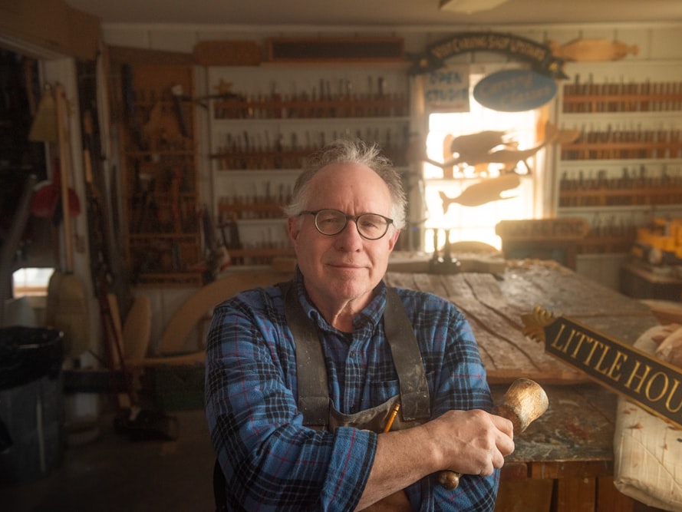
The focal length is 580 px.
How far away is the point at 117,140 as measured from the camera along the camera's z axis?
544 centimetres

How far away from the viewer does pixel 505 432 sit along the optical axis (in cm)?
129

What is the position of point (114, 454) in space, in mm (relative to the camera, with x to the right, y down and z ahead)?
(-1653, 1446, 4241)

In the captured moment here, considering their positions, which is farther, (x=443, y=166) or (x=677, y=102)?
(x=677, y=102)

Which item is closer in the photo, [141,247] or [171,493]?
[171,493]

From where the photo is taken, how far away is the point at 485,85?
5.43m

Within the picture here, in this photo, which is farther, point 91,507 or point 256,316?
point 91,507

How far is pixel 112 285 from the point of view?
16.9 ft

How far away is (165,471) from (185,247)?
2301mm

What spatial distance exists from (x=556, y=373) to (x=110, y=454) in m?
3.53

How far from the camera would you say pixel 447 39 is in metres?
5.55

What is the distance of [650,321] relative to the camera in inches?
102

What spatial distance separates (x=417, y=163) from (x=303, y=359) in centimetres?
454

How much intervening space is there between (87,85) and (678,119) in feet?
18.4

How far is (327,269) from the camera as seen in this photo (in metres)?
1.47

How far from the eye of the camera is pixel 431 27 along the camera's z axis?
5.59m

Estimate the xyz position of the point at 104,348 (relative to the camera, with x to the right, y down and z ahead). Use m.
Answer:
(-2.02, 0.79, 4.96)

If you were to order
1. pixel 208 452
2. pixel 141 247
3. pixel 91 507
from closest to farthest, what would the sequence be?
pixel 91 507 < pixel 208 452 < pixel 141 247

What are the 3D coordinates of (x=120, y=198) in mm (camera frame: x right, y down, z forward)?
(-2098, -547, 5515)

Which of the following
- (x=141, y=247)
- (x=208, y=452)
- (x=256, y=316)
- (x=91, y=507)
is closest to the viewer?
(x=256, y=316)

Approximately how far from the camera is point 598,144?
5747 mm

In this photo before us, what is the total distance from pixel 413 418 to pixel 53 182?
406 cm

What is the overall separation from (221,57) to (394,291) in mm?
4469
